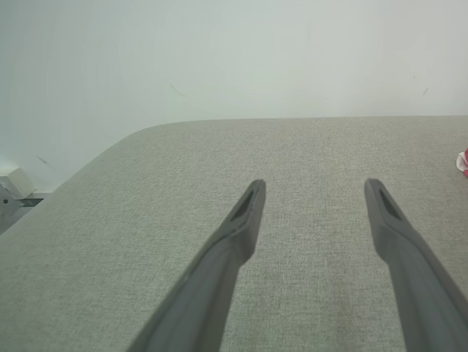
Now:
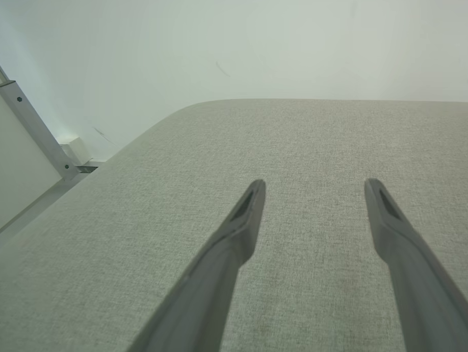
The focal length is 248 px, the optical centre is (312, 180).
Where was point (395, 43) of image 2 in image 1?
[351, 60]
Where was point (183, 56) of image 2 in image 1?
[133, 77]
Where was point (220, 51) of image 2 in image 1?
[173, 71]
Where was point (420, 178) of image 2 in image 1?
hidden
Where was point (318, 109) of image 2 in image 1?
[277, 130]
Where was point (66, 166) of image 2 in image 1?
[5, 200]
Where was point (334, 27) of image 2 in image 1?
[291, 46]
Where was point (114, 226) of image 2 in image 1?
[45, 282]
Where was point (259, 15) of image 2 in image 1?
[213, 34]
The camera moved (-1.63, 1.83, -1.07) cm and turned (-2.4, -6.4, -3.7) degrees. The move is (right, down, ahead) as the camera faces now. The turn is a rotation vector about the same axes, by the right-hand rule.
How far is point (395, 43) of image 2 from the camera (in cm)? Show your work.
In image 1: (351, 60)
Lens distortion: small
Corrected for the turn = (351, 60) rotated by (2.4, 6.4, 3.7) degrees = (390, 47)
Disparity in x = 390 − 395 = -5 px, too small to triangulate
Depth ≈ 53.9 cm
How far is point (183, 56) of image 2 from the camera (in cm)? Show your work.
In image 1: (133, 77)
Lens distortion: too large to triangulate
Depth ≈ 59.5 cm
